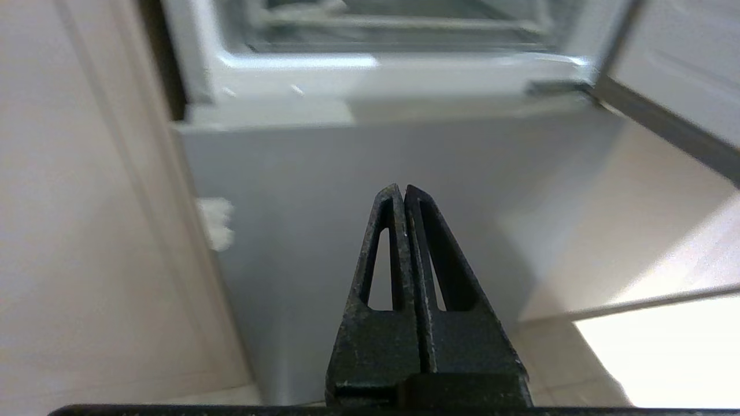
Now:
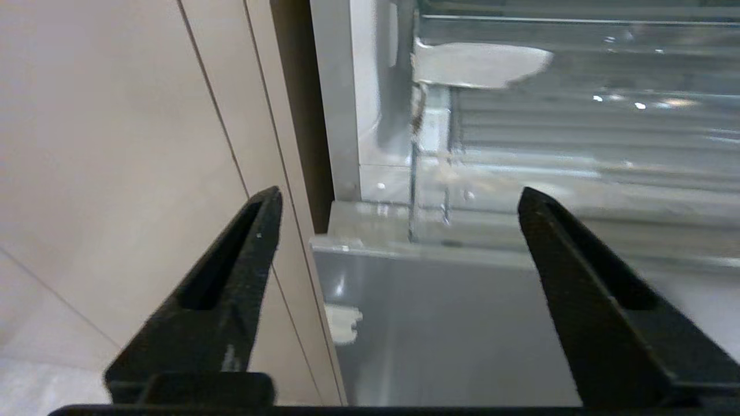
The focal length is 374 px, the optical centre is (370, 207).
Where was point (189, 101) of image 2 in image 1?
[47, 21]
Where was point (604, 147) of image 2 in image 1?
[372, 40]
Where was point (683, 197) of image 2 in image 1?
[424, 66]
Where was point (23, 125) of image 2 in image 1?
out of view
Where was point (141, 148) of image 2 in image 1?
out of view
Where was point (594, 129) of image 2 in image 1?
[361, 27]
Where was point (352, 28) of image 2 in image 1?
out of view
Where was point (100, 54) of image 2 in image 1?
out of view
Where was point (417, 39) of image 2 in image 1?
out of view
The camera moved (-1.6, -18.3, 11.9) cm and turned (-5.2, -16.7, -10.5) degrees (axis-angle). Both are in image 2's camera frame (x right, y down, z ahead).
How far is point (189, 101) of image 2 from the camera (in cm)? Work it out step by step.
Same point in image 1: (47, 21)
Lens distortion: small
With the camera's turn undone = (47, 21) rotated by (5.2, 16.7, 10.5) degrees = (226, -29)
Shift in y = -29 − 101 = -130 px
Pixels from centre = -29 − 207 = -236 px
Depth = (focal length × move down − pixels from centre × move ahead) / shift = (374 × (-18.3) − (-236) × 11.9) / (-130) = (-6844.2 − (-2808.4)) / (-130) = -4035.8 / (-130) = 31.0 cm
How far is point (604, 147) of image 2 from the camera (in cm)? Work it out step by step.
Same point in image 1: (372, 40)
Lens distortion: small
With the camera's turn undone = (372, 40) rotated by (5.2, 16.7, 10.5) degrees = (525, 0)
Shift in y = 0 − 147 = -147 px
Pixels from centre = 0 − 207 = -207 px
Depth = (focal length × move down − pixels from centre × move ahead) / shift = (374 × (-18.3) − (-207) × 11.9) / (-147) = (-6844.2 − (-2463.3)) / (-147) = -4380.9 / (-147) = 29.8 cm
